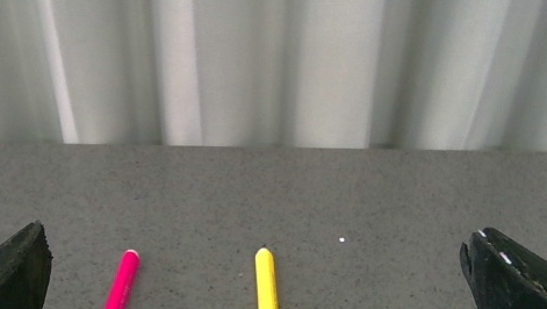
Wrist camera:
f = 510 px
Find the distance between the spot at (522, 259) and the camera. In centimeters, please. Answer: The spot at (522, 259) sits about 9.3 cm away.
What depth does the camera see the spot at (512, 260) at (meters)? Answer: Around 0.093 m.
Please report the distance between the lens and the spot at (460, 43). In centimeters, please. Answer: Maybe 59.2 cm.
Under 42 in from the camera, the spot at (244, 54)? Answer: yes
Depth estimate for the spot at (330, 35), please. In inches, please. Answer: Looks like 22.4 in.
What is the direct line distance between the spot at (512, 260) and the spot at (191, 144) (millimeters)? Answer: I'd say 568 mm.
